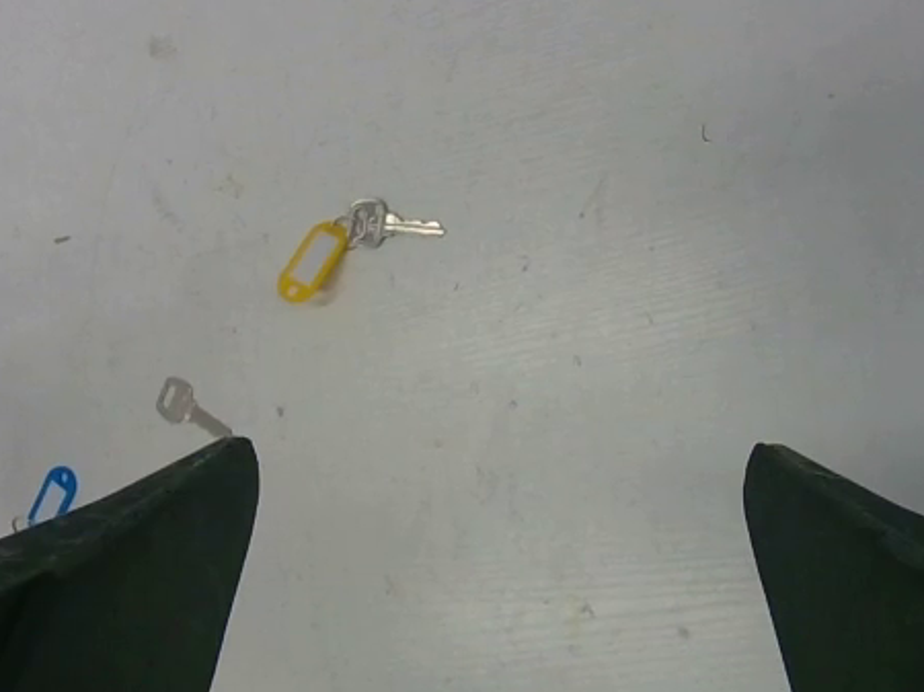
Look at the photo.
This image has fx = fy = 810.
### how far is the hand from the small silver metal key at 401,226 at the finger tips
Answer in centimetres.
27.6 centimeters.

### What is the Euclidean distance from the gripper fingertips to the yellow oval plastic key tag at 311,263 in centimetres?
29.3 centimeters.

